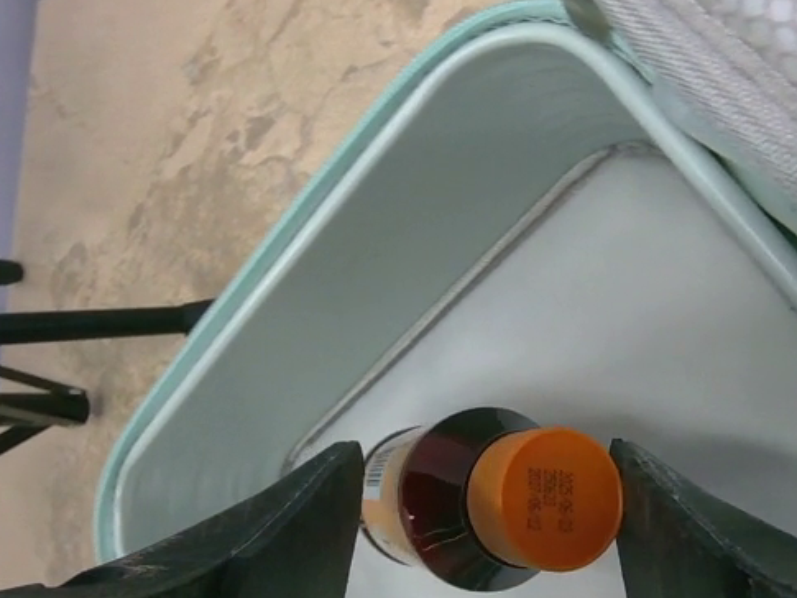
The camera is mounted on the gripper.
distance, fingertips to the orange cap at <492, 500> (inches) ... 1.4
